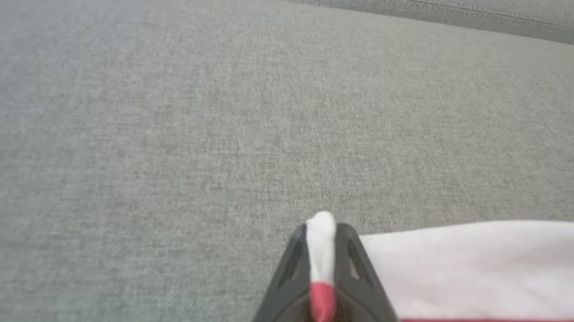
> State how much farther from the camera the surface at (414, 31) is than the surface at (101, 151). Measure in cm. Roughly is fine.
Approximately 11 cm
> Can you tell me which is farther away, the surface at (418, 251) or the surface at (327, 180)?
The surface at (327, 180)
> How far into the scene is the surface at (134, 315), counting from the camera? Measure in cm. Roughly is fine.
Approximately 9 cm
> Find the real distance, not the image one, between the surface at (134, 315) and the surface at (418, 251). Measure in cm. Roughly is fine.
Approximately 8 cm
